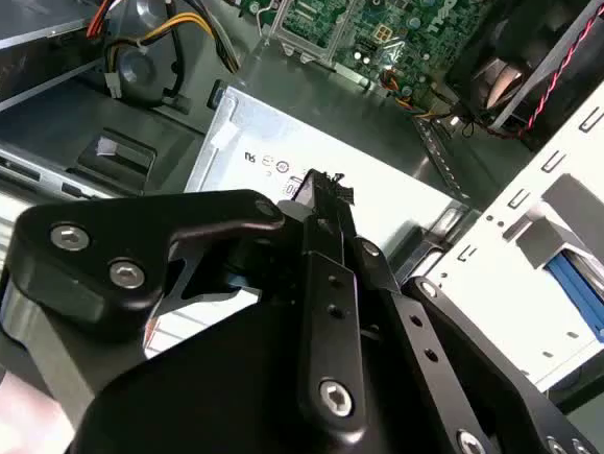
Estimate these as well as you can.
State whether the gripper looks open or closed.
The gripper's black fingers look closed or nearly closed.

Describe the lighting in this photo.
The lighting is bright, with the white and pale metal surfaces looking washed out.

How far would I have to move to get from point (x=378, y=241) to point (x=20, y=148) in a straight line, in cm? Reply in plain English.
Estimated: 19.7 cm.

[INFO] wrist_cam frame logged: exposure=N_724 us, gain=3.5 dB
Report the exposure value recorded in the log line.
N_724 us

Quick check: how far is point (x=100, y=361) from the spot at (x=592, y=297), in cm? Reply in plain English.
It's about 37.4 cm.

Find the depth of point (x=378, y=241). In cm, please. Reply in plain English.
That's 23.3 cm.

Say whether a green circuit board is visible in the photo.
Yes, at the top.

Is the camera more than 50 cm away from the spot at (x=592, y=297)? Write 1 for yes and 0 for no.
0

